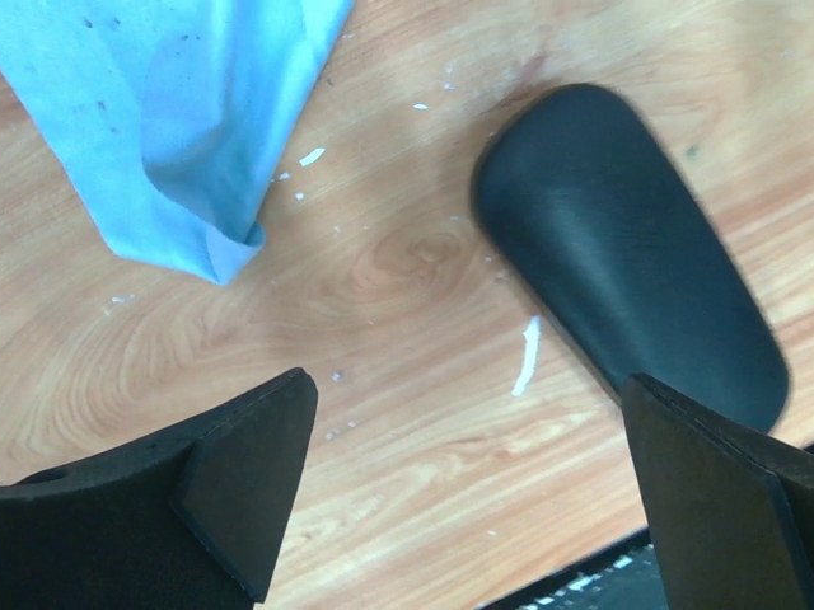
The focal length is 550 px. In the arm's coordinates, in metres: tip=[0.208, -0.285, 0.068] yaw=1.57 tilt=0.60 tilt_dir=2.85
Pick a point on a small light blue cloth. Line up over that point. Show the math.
Small light blue cloth: at (160, 85)
Where the gripper would land: (439, 315)
Offset right in the picture ≈ -0.078 m
Offset up in the picture ≈ 0.075 m
Picture right, in the arm's axes = (cos(yaw), sin(yaw)) = (cos(1.57), sin(1.57)) = (0.001, 1.000)
Picture up, in the arm's axes = (-sin(yaw), cos(yaw)) = (-1.000, 0.001)
Move = offset right × picture right + offset up × picture up = -0.078 × (0.001, 1.000) + 0.075 × (-1.000, 0.001) = (-0.075, -0.078) m
New position = tip + move = (0.208, -0.285) + (-0.075, -0.078) = (0.133, -0.363) m
Length of the move = √((-0.075)² + (-0.078)²) = 0.108 m
Lined up to begin with (within 0.02 m)? 0.108 ≥ 0.02, so no
